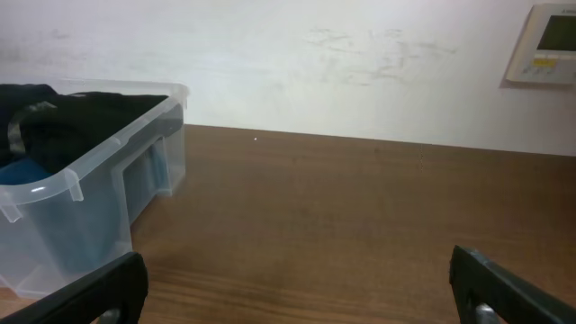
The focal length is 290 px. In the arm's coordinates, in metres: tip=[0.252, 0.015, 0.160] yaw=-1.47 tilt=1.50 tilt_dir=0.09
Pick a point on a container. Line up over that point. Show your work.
Container: at (70, 211)
Spot straight below the gripper: below the image
Offset right in the image ≈ -0.171 m
Offset up in the image ≈ 0.119 m
Image right, in the arm's axes = (cos(yaw), sin(yaw)) = (cos(-1.47), sin(-1.47)) = (0.101, -0.995)
Image up, in the arm's axes = (-sin(yaw), cos(yaw)) = (0.995, 0.101)
Move = offset right × image right + offset up × image up = -0.171 × (0.101, -0.995) + 0.119 × (0.995, 0.101) = (0.101, 0.182) m
New position = tip + move = (0.252, 0.015) + (0.101, 0.182) = (0.353, 0.197) m
Distance to move = √(0.101² + 0.182²) = 0.208 m
Lined up already (within 0.02 m)? 0.208 ≥ 0.02, so no
